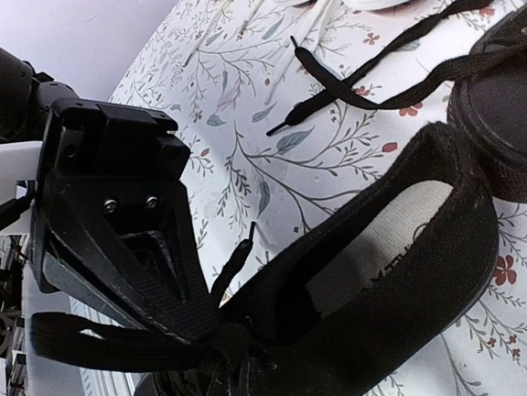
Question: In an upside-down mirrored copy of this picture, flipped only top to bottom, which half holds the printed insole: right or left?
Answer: right

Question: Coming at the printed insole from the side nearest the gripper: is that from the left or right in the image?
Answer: left

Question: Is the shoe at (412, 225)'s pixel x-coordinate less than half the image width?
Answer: no

